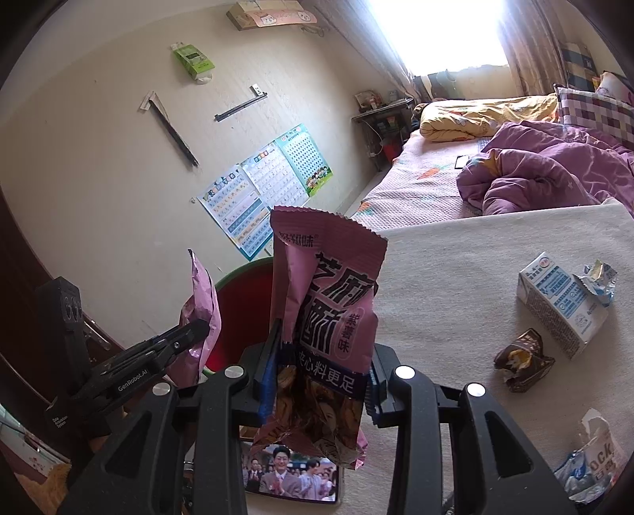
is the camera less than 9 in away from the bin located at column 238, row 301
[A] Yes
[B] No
[B] No
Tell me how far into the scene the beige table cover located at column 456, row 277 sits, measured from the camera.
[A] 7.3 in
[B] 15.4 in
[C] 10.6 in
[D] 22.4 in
[C] 10.6 in
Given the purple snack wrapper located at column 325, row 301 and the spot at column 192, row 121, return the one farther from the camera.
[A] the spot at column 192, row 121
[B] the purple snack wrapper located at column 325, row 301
[A] the spot at column 192, row 121
